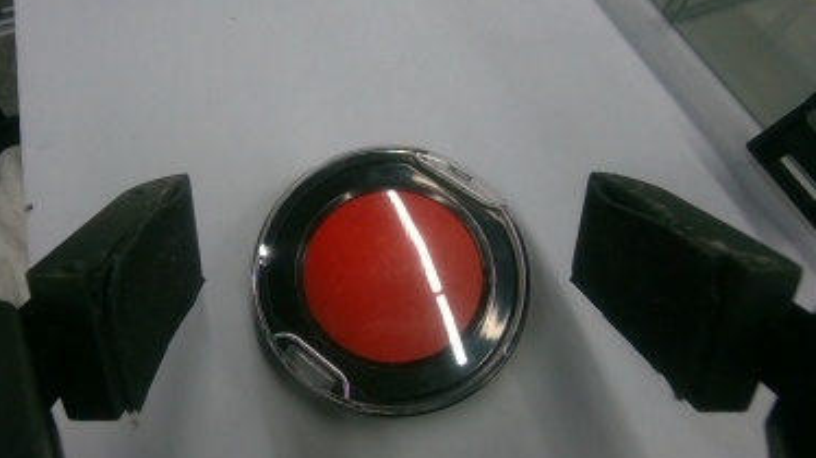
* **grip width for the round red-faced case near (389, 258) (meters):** 0.062
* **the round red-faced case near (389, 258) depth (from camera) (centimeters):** 11.0
